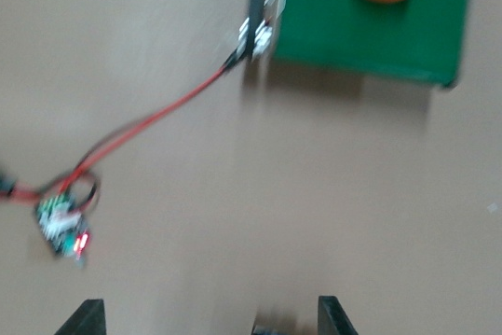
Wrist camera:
To be in line with the small circuit board at (x=62, y=225), the fingertips should slide one hundred forty-four millimetres left.
The small circuit board at (x=62, y=225) lies ahead of the gripper tips, along the gripper axis, by one hundred fifty-three millimetres.
